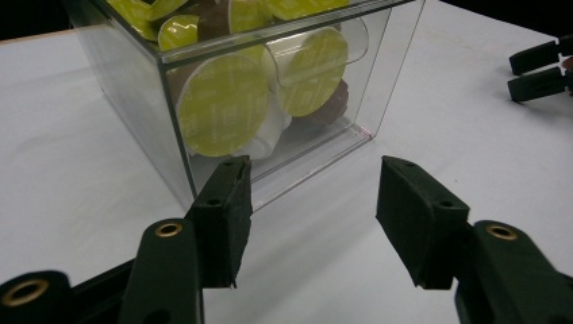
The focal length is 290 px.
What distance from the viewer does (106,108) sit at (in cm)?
27.0

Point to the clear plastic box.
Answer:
(168, 135)

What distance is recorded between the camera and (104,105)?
27.2 cm

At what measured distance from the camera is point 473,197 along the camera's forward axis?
0.215m
